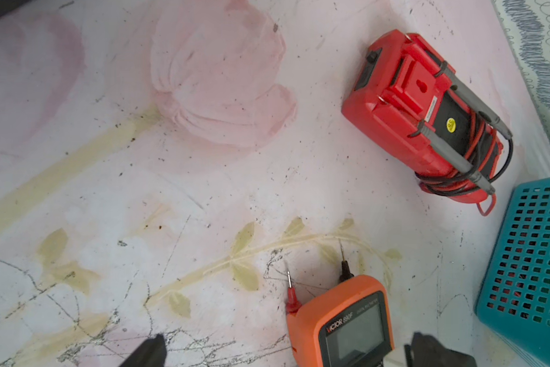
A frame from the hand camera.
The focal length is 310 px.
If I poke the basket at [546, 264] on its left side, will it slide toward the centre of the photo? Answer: no
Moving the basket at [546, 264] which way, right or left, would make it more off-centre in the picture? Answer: right
